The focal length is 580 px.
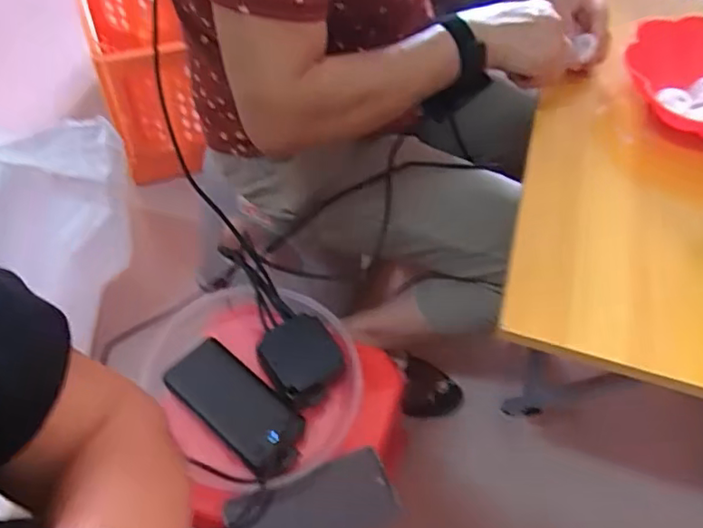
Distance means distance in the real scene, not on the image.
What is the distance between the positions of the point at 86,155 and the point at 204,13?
0.817 ft

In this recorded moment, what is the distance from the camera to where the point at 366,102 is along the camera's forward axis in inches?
19.68

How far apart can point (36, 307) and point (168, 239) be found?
2.764 ft

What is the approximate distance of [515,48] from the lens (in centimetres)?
55.2

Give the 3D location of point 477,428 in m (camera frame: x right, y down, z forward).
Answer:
(0.208, 0.271, 0.962)

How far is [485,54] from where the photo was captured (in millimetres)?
549

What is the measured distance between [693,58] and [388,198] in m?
0.373

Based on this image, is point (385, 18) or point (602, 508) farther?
point (602, 508)

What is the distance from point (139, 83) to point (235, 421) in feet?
2.086

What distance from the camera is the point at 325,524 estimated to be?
57.6 centimetres

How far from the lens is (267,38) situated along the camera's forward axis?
0.454 metres

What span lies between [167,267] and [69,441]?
874mm

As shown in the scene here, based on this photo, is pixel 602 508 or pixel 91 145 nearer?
pixel 91 145

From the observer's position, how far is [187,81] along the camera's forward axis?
0.944m

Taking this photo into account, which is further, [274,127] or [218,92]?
[218,92]

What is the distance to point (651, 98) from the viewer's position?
0.604 m

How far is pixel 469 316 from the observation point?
2.391 ft

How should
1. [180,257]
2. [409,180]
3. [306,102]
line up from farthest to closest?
[180,257]
[409,180]
[306,102]

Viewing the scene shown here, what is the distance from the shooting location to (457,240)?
0.656 meters

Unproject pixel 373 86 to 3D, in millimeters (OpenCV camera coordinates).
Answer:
(19, -150, 496)

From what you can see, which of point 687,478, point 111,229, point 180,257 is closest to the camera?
point 111,229

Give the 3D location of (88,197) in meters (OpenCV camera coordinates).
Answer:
(-0.313, -0.079, 0.695)

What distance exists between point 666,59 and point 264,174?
46.7 centimetres
